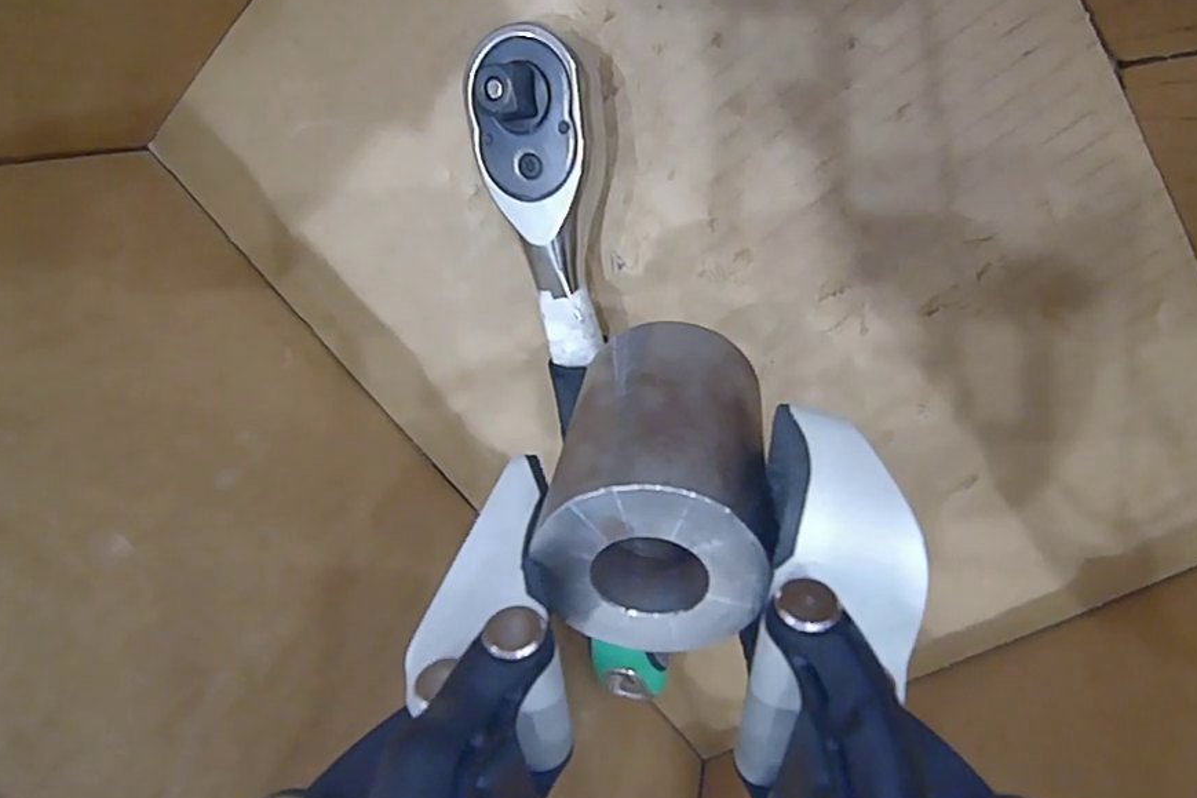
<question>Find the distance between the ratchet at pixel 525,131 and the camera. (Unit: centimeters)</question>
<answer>15.4 centimeters</answer>
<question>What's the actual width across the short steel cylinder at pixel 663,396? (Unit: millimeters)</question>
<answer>35 millimeters</answer>
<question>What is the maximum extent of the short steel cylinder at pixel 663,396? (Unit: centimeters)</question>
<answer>5.8 centimeters</answer>
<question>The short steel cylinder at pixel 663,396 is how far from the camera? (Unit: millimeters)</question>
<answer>111 millimeters</answer>
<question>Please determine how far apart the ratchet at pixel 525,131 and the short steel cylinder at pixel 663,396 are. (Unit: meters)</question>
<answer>0.083 meters</answer>
